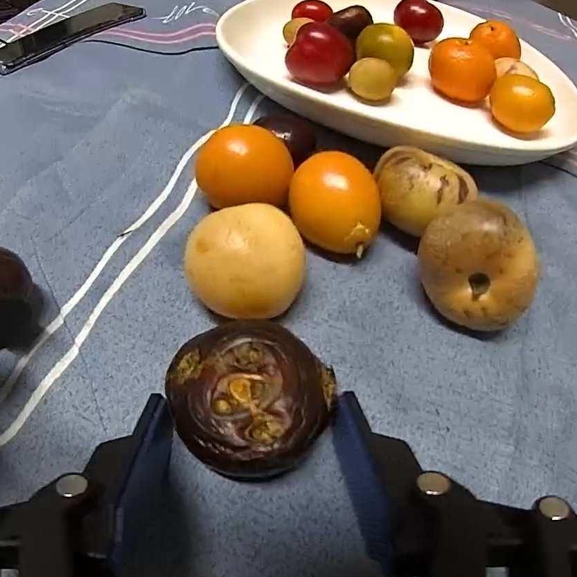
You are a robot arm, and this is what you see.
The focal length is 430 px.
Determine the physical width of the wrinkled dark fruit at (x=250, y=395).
about 4.5 cm
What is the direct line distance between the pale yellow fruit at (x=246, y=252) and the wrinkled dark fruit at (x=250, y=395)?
about 4.2 cm
